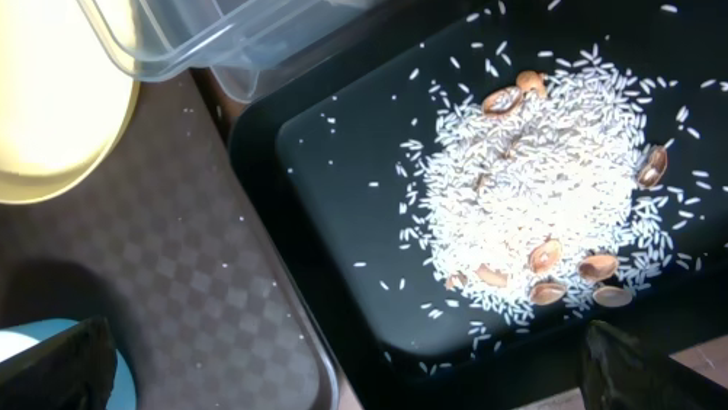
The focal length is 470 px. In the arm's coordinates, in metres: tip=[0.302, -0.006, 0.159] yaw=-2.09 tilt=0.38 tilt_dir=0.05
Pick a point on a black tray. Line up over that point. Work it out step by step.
Black tray: at (333, 223)
Going straight down, the gripper lands at: (407, 220)
Error right in the picture ≈ -0.041 m
Error up in the picture ≈ -0.003 m
Picture right, in the arm's axes = (cos(yaw), sin(yaw)) = (cos(-2.09), sin(-2.09)) = (-0.496, -0.868)
Picture up, in the arm's axes = (-sin(yaw), cos(yaw)) = (0.868, -0.496)
Move = error right × picture right + error up × picture up = -0.041 × (-0.496, -0.868) + (-0.003) × (0.868, -0.496) = (0.018, 0.037) m
New position = tip + move = (0.302, -0.006) + (0.018, 0.037) = (0.320, 0.031) m
Distance to move = √(0.018² + 0.037²) = 0.041 m
Lined up before the move (within 0.02 m)? 0.041 ≥ 0.02, so no
